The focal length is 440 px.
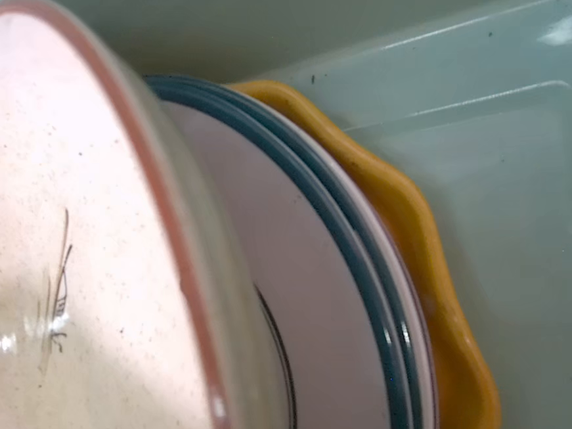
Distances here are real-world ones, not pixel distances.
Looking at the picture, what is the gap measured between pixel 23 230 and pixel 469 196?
143mm

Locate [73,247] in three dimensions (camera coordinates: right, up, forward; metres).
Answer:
(-0.067, -0.010, 0.132)

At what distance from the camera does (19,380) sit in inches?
5.85

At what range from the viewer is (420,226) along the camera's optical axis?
11.6 cm

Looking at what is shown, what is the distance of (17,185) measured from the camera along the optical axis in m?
0.133

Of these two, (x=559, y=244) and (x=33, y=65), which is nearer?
(x=33, y=65)

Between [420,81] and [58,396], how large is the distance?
0.507 ft

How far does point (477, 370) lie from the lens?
0.375 ft

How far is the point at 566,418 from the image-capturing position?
0.422 feet

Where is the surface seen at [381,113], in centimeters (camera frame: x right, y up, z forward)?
(2.9, 2.9, 14.8)

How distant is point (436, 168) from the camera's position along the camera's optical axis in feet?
0.468

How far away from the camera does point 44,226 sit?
5.31 inches

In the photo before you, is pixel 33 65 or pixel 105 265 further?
pixel 105 265

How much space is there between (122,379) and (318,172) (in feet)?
0.283

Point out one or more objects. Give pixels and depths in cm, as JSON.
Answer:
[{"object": "cream ink-drawn plate", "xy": [59, 301], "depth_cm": 14.1}, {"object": "yellow scalloped plate", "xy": [463, 370], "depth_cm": 11.6}]

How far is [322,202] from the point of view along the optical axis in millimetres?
99

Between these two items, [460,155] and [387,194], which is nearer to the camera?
[387,194]

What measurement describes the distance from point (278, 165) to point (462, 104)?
68 mm
